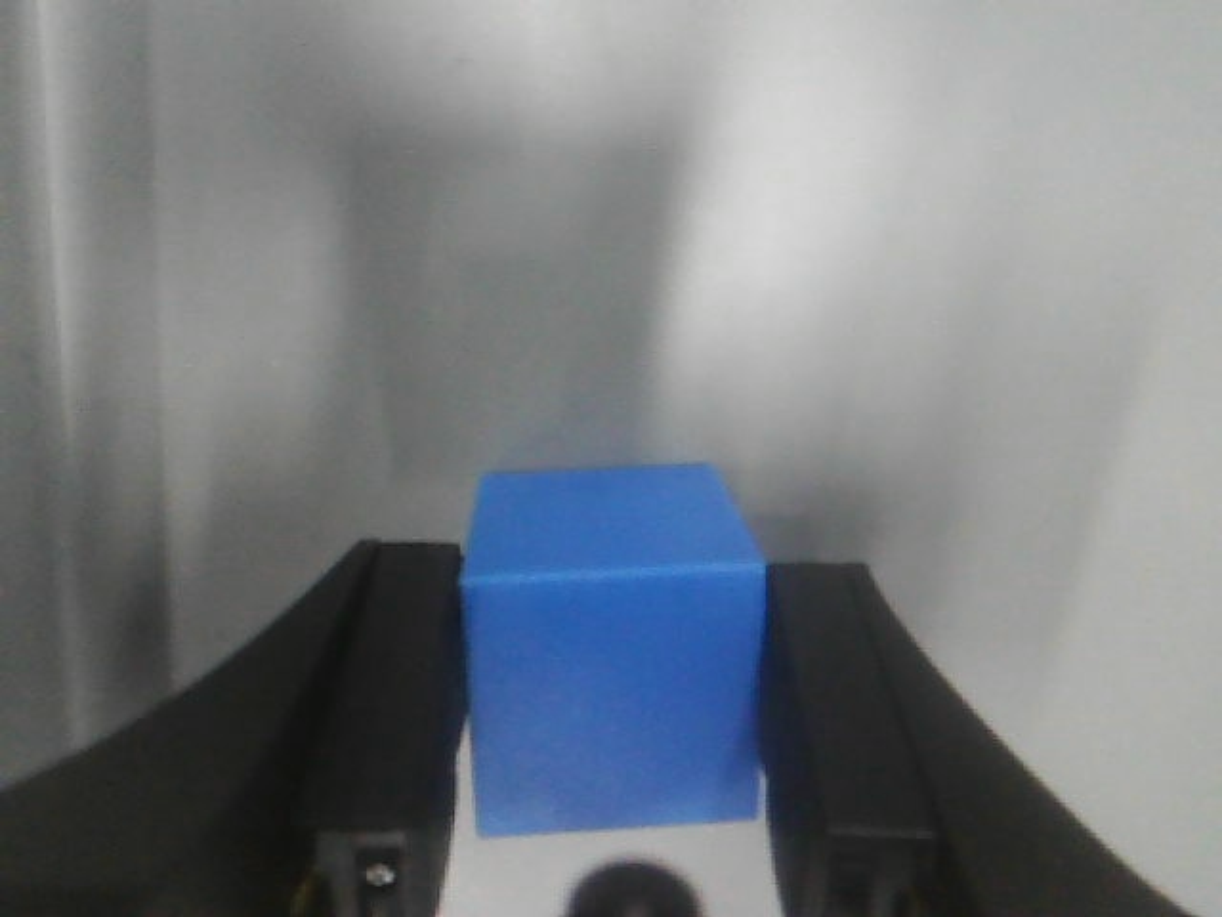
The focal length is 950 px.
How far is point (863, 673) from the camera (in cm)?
9.4
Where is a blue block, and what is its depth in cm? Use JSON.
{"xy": [613, 581], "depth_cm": 10.7}
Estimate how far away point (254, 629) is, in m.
0.141
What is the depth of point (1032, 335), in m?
0.140
